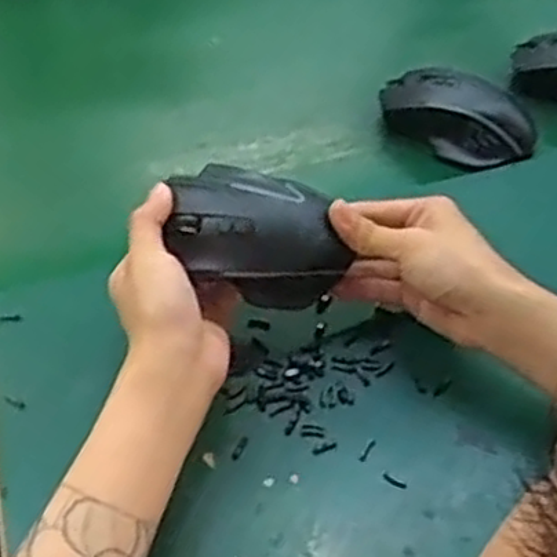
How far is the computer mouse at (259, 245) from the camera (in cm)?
52.7
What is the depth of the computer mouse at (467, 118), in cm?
66.4
